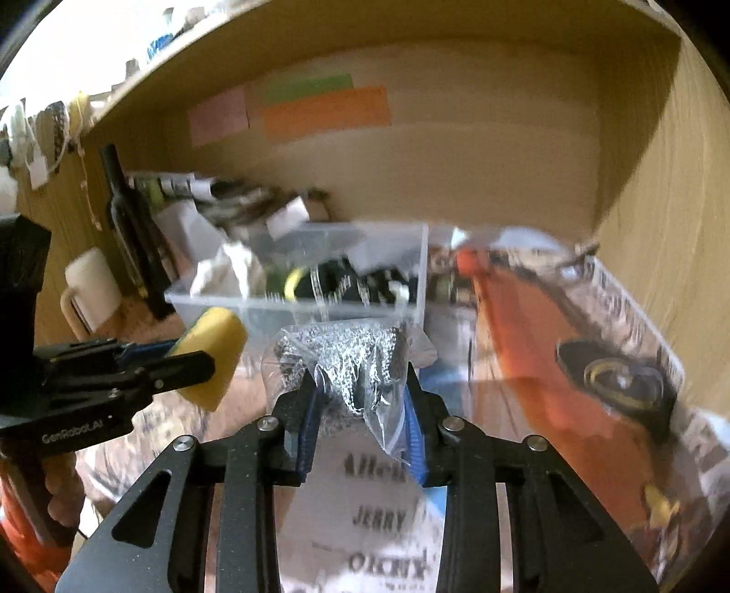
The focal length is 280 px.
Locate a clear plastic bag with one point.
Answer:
(347,361)

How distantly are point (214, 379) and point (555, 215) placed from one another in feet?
1.484

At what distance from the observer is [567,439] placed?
0.467 ft

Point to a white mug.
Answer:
(89,288)

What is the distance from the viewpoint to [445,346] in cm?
25.5

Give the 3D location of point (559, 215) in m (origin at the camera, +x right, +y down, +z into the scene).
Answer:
(0.297, -0.128, 0.325)

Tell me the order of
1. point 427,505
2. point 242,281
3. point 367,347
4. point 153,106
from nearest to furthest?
point 367,347 < point 427,505 < point 242,281 < point 153,106

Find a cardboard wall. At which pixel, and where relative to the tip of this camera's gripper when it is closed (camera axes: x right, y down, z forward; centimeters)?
(456,160), offset (13.5, -23.3, 20.8)

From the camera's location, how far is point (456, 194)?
36.7 cm

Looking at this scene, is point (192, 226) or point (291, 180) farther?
point (291, 180)

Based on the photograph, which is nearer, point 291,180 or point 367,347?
point 367,347

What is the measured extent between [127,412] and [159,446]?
123 mm

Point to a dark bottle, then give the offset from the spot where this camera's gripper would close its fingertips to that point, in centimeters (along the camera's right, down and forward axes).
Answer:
(132, 228), offset (-32.0, -14.1, 16.6)

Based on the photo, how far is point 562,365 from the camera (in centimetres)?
20.5

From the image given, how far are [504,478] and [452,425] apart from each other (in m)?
0.025

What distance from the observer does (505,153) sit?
30.8cm

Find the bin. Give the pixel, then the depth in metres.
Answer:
[379, 311], 0.191 metres

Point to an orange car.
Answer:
[570, 365]

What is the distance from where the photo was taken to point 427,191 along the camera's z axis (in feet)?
1.241

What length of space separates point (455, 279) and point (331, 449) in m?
0.258

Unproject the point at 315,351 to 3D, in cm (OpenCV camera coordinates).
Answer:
(-1.8, 2.1, 11.9)

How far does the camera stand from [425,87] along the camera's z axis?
0.287 meters

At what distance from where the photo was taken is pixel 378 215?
423mm
